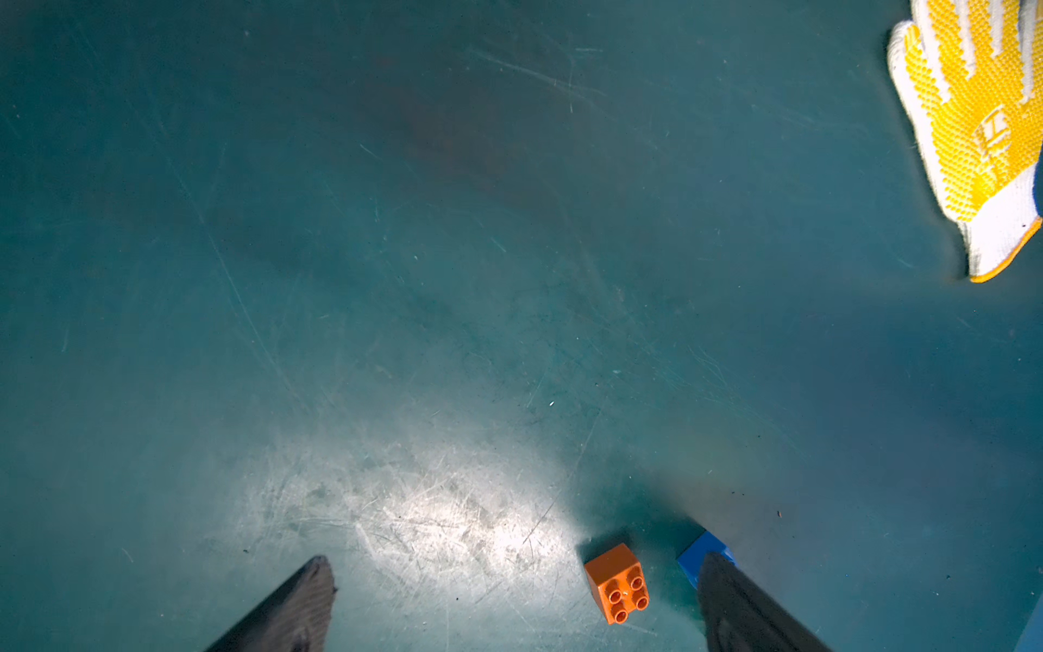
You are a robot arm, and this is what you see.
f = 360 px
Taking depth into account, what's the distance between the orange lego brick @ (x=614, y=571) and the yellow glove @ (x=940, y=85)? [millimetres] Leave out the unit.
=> 367
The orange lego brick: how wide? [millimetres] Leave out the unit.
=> 34
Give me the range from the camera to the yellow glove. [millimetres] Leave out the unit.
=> 241
